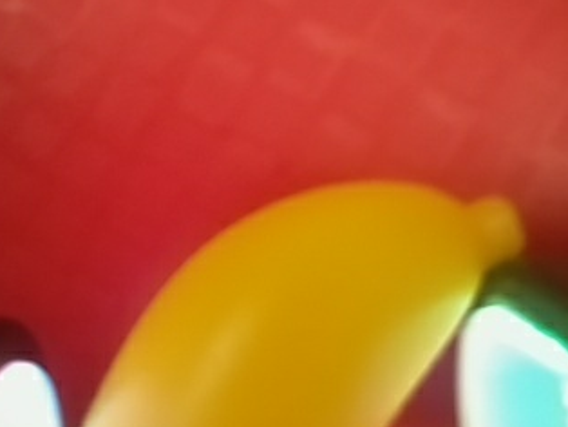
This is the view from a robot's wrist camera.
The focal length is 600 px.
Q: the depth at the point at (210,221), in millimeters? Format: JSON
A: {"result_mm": 84}
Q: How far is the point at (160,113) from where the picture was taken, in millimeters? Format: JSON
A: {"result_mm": 82}
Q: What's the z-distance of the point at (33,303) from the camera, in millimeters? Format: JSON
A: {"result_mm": 86}
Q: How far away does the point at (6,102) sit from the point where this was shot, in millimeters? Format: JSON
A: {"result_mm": 83}
